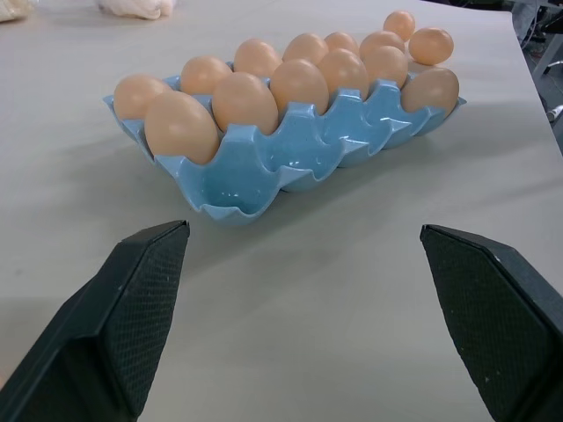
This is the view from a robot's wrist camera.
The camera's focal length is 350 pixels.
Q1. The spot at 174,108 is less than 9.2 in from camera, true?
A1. yes

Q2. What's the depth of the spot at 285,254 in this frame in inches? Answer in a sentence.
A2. The spot at 285,254 sits about 7.0 in away.

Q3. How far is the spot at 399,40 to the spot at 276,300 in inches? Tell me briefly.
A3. Around 10.2 in.

